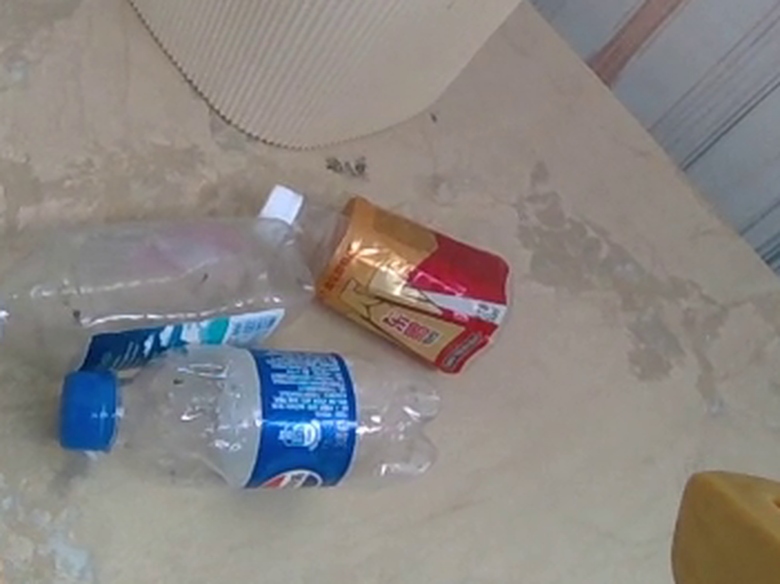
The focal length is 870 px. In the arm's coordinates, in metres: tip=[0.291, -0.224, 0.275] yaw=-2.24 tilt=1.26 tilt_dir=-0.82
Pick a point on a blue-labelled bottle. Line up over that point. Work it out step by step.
Blue-labelled bottle: at (218, 416)
Where the gripper would land: below the image
Error right in the image ~ 0.050 m
Error up in the image ~ 0.132 m
Image right, in the arm's axes = (cos(yaw), sin(yaw)) = (cos(-2.24), sin(-2.24)) = (-0.620, -0.784)
Image up, in the arm's axes = (-sin(yaw), cos(yaw)) = (0.784, -0.620)
Move = error right * image right + error up * image up = 0.050 * (-0.620, -0.784) + 0.132 * (0.784, -0.620) = (0.072, -0.121) m
New position = tip + move = (0.291, -0.224) + (0.072, -0.121) = (0.363, -0.345) m
Distance to move = sqrt(0.072**2 + (-0.121)**2) = 0.141 m
Already lined up (within 0.02 m)? 0.141 >= 0.02, so no
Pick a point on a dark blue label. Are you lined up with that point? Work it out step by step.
Dark blue label: at (307, 389)
Where the gripper would land: below the image
Error right in the image ~ 0.083 m
Error up in the image ~ 0.148 m
Image right, in the arm's axes = (cos(yaw), sin(yaw)) = (cos(-2.24), sin(-2.24)) = (-0.620, -0.784)
Image up, in the arm's axes = (-sin(yaw), cos(yaw)) = (0.784, -0.620)
Move = error right * image right + error up * image up = 0.083 * (-0.620, -0.784) + 0.148 * (0.784, -0.620) = (0.065, -0.157) m
New position = tip + move = (0.291, -0.224) + (0.065, -0.157) = (0.356, -0.381) m
Distance to move = sqrt(0.065**2 + (-0.157)**2) = 0.170 m
Lined up (within 0.02 m)? 0.170 >= 0.02, so no
